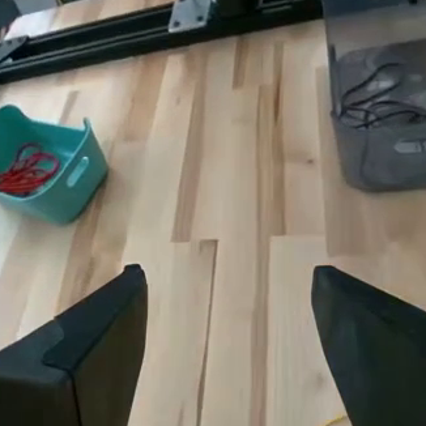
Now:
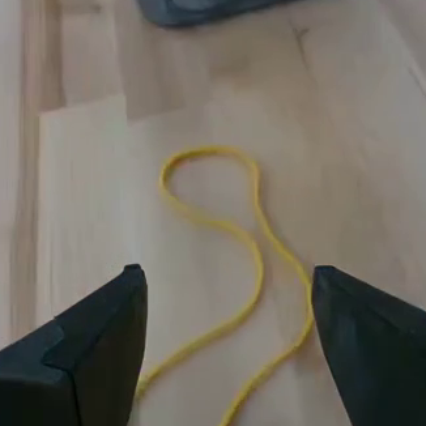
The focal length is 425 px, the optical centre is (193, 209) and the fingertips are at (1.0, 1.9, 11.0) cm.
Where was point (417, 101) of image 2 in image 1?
out of view
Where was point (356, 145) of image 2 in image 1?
out of view
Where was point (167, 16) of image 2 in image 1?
[361, 181]
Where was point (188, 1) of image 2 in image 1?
[377, 175]
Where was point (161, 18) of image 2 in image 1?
[356, 182]
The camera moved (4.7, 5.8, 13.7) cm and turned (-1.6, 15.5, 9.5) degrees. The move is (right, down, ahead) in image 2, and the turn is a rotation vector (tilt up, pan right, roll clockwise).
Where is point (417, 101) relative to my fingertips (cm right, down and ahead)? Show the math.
Same point in image 1: out of view, so can't triangulate
Depth ≈ 17.8 cm
Right of the camera = (x − centre x) × depth / focal length = (417 − 193) × 17.8 / 425 = 9.4 cm
Down from the camera = (y − centre y) × depth / focal length = (101 − 209) × 17.8 / 425 = -4.5 cm
Offset = (right, down, depth) − fingertips = (9.4, -4.5, 17.8) − (1.0, 1.9, 11.0) = (8.4, -6.4, 6.8) cm
If I closed now, would that point be between the fingertips? no
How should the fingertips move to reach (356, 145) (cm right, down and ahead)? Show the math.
Same point in image 1: out of view, so can't triangulate
Depth ≈ 17.2 cm
Right of the camera = (x − centre x) × depth / focal length = (356 − 193) × 17.2 / 425 = 6.6 cm
Down from the camera = (y − centre y) × depth / focal length = (145 − 209) × 17.2 / 425 = -2.6 cm
Offset = (right, down, depth) − fingertips = (6.6, -2.6, 17.2) − (1.0, 1.9, 11.0) = (5.6, -4.5, 6.2) cm
If I closed now, would that point be between the fingertips? no
